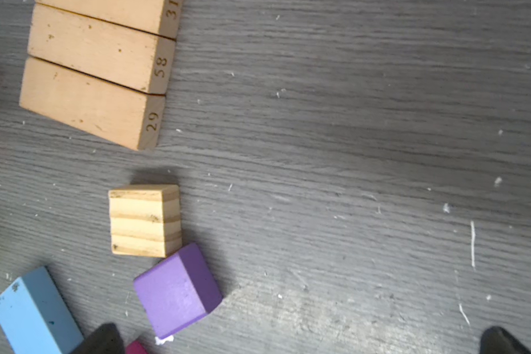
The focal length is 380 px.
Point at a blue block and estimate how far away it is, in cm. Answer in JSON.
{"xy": [37, 324], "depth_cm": 19.6}
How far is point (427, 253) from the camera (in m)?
0.154
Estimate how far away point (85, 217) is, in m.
0.203
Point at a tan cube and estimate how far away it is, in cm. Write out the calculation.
Pixel: (144, 206)
Edge pixels: (110, 222), (180, 220)
Apparent span = √((180 − 110)² + (222 − 220)²) = 70 px
Physical span ≈ 3.2 cm
Distance from the camera = focal length × physical span ÷ apparent span = 380 × 3.2 ÷ 70 = 17.4 cm
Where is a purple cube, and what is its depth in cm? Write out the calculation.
Pixel: (175, 288)
Edge pixels: (144, 307), (211, 274)
Apparent span = √((211 − 144)² + (307 − 274)²) = 75 px
Physical span ≈ 3.3 cm
Distance from the camera = focal length × physical span ÷ apparent span = 380 × 3.3 ÷ 75 = 16.7 cm
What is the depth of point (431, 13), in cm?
15.1
